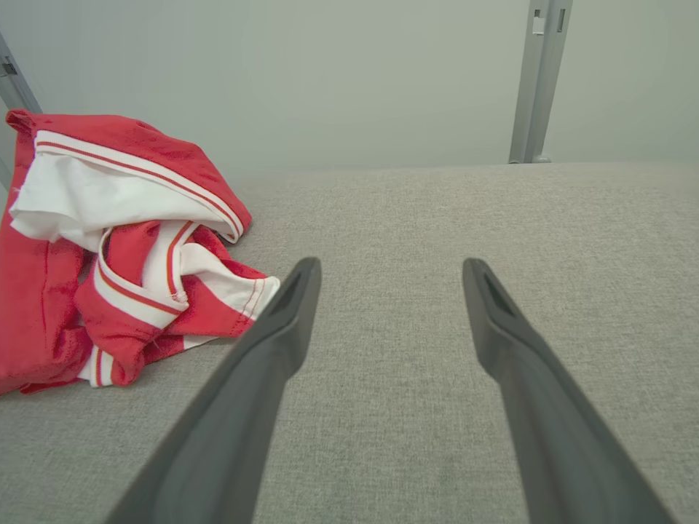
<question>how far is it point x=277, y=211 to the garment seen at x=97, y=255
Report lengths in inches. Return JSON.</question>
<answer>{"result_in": 6}</answer>
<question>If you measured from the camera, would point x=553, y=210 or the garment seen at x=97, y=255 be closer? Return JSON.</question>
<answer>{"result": "garment seen at x=97, y=255"}</answer>
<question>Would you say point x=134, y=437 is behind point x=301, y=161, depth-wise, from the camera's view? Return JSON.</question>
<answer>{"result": false}</answer>
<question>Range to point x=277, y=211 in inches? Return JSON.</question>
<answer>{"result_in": 14}</answer>
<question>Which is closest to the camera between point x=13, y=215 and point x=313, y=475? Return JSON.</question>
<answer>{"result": "point x=313, y=475"}</answer>
